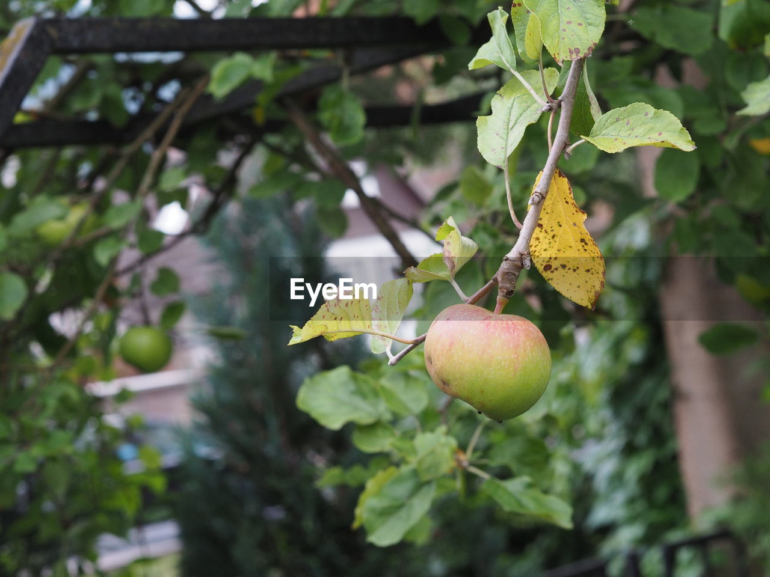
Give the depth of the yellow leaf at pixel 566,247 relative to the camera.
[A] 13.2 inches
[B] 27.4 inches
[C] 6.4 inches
[B]
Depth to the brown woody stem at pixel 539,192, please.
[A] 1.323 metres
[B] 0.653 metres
[B]
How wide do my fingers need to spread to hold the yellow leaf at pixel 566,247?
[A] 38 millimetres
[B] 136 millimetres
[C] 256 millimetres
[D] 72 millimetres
[A]
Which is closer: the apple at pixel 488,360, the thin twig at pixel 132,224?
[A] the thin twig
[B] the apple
[B]
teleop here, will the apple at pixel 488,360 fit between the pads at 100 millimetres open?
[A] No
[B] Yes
[B]
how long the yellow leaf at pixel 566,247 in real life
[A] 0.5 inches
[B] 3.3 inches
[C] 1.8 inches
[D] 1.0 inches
[B]
